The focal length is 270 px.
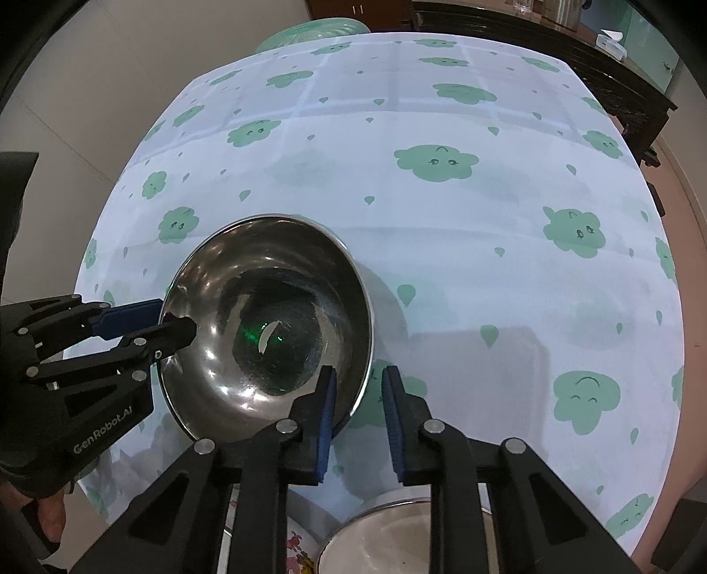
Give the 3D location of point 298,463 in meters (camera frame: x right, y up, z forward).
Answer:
(-0.016, -0.044, 0.065)

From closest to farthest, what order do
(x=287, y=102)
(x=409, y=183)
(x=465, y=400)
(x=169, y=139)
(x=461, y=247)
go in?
(x=465, y=400) < (x=461, y=247) < (x=409, y=183) < (x=287, y=102) < (x=169, y=139)

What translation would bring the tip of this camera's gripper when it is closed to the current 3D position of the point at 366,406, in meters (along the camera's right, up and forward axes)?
(0.006, -0.025, 0.027)

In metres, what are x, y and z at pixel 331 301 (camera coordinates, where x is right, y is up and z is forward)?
(-0.013, 0.001, 0.147)

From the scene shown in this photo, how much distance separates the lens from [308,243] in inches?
5.40

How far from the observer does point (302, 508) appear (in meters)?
0.143

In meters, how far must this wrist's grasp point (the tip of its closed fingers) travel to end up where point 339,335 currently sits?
0.028

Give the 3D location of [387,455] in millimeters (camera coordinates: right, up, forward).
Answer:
(19, -91, 145)

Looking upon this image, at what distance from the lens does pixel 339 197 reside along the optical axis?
197mm

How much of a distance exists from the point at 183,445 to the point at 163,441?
0.027 m

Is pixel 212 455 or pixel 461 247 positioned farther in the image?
pixel 461 247

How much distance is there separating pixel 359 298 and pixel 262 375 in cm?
7.9

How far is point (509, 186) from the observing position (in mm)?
175

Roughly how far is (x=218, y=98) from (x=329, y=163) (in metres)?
0.297

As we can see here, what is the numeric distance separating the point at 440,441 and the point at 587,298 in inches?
6.51

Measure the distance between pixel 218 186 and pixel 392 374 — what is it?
0.242m

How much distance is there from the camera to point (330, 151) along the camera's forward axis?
8.37 inches

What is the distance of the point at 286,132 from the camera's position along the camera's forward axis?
0.763ft

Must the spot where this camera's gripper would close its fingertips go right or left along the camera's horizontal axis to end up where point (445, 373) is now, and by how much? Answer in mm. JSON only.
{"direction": "right", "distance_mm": 53}

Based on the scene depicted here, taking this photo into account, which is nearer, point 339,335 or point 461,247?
point 339,335

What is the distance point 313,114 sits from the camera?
0.769ft

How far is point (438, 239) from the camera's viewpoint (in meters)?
0.174

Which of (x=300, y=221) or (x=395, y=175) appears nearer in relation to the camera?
(x=300, y=221)

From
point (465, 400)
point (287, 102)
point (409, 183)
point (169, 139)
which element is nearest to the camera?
point (465, 400)

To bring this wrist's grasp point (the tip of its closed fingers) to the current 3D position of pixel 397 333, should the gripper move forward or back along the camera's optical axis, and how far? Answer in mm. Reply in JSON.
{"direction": "forward", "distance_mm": 35}

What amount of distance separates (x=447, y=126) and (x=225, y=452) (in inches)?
10.96

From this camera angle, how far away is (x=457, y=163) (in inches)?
7.39
